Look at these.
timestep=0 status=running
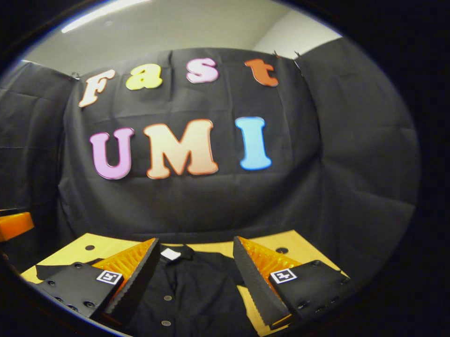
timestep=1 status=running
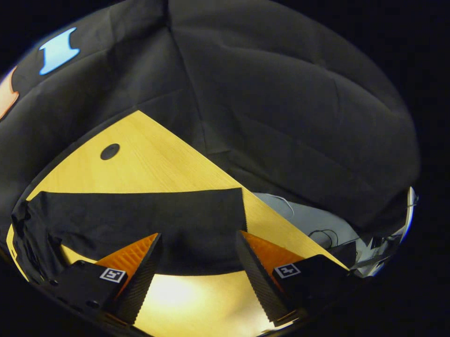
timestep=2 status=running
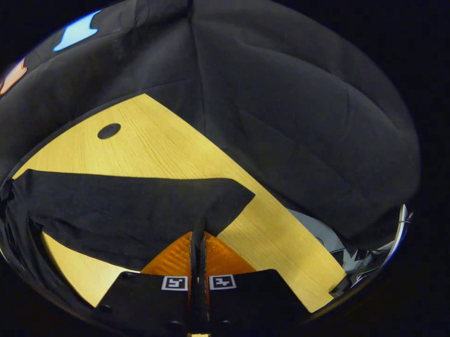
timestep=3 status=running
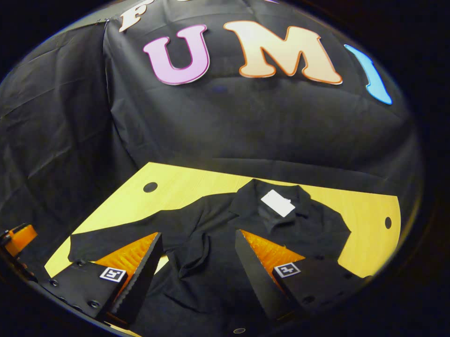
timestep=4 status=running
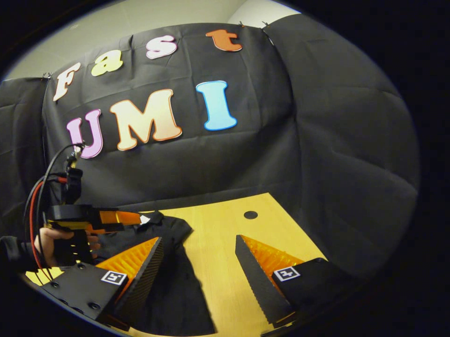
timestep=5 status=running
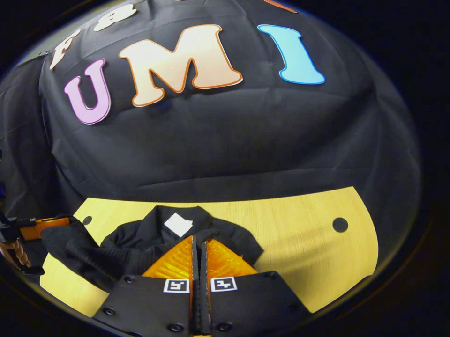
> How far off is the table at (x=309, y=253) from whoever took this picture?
From where the picture was taken, the table at (x=309, y=253) is about 0.247 m away.
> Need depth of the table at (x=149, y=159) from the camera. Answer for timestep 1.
Measured from the camera, the table at (x=149, y=159) is 0.236 m away.
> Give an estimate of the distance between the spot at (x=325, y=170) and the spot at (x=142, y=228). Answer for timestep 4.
The distance from the spot at (x=325, y=170) to the spot at (x=142, y=228) is 0.935 m.
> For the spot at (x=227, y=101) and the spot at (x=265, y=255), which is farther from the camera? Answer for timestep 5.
When the spot at (x=227, y=101) and the spot at (x=265, y=255) are compared by camera distance, the farther is the spot at (x=227, y=101).
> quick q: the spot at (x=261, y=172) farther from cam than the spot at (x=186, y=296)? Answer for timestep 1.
Yep
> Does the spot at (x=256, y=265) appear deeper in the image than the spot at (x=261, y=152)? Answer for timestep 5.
Nope
